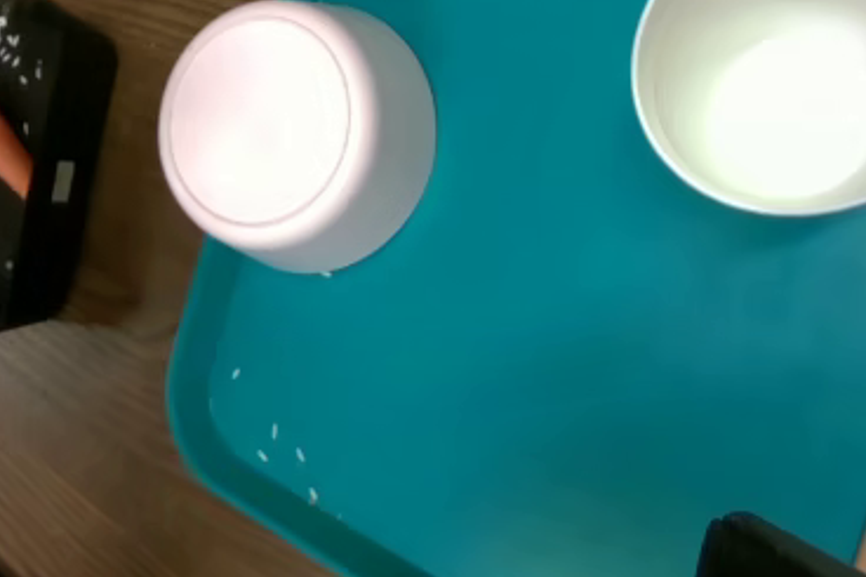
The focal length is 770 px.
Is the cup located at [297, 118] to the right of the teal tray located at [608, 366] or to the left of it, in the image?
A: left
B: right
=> A
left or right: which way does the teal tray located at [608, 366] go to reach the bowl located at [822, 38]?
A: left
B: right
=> B
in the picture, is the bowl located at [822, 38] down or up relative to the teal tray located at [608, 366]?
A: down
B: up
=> B
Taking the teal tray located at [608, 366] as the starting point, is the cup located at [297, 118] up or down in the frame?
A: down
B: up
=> B
